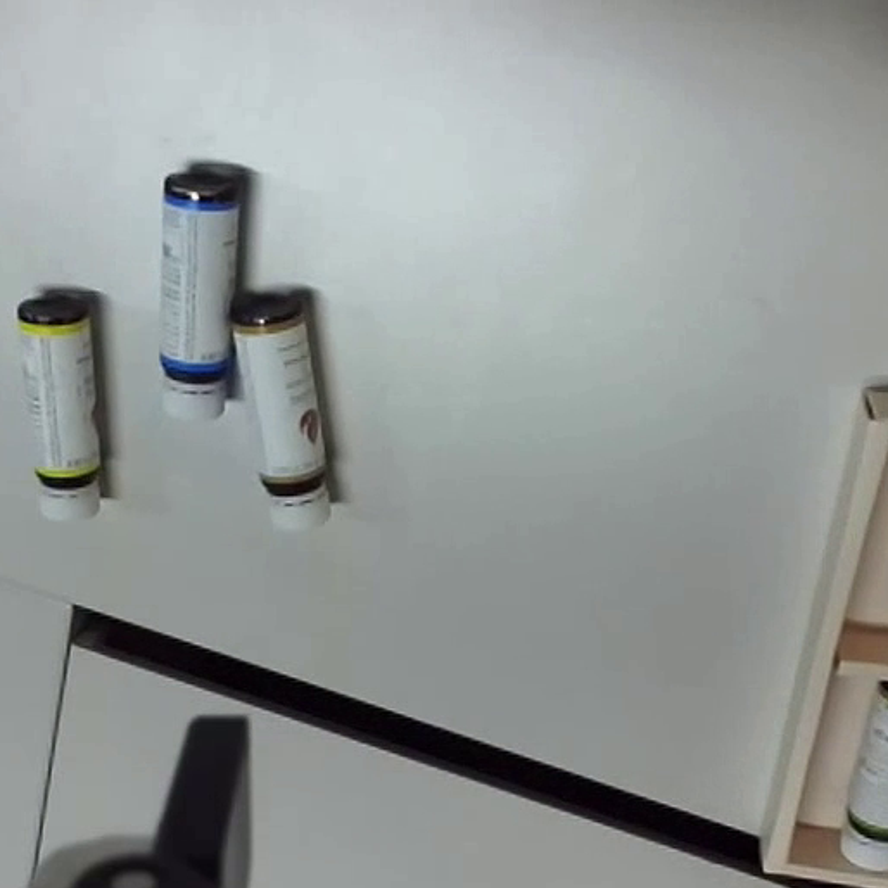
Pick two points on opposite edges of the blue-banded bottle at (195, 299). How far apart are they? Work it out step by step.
True size ~ 7.4 cm
Edge pixels: (189, 394), (206, 161)
Size in pixels = sqrt((206 - 189)**2 + (394 - 161)**2) = 234 px
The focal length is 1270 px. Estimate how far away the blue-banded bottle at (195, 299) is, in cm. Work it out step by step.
Depth = focal length * true size / size in pixels = 1270 * 7.4 / 234 = 40.2 cm
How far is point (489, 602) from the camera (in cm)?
46.6
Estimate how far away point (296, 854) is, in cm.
54.5
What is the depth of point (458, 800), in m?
0.513
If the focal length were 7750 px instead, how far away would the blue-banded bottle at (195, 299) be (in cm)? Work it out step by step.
Depth = focal length * true size / size in pixels = 7750 * 7.4 / 234 = 245.1 cm
